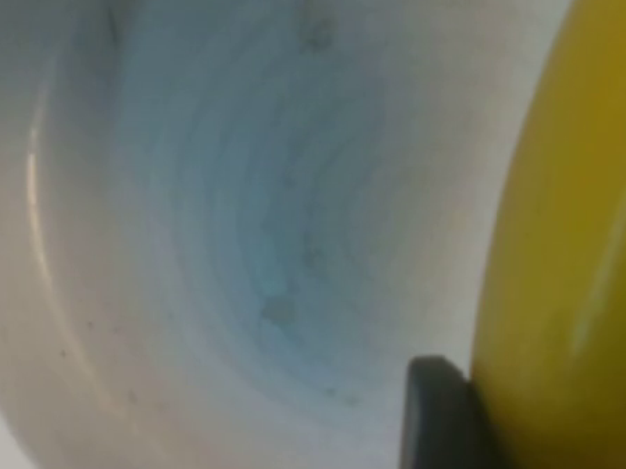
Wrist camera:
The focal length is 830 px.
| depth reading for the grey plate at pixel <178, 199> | 19.5 cm |
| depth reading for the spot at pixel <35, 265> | 18.1 cm |
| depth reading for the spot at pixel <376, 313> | 20.6 cm |
